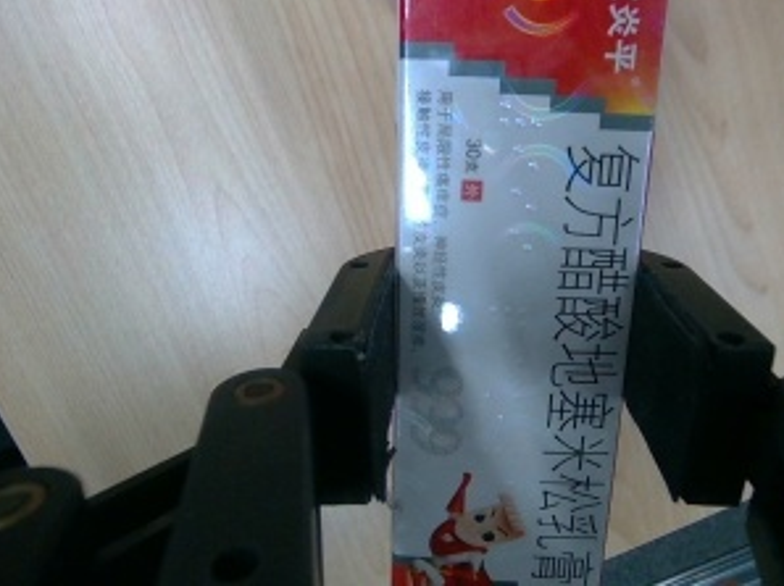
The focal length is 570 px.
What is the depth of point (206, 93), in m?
0.237
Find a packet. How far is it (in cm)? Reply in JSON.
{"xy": [532, 27], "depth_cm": 7.3}
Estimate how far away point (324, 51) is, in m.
0.240
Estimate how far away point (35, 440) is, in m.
0.253
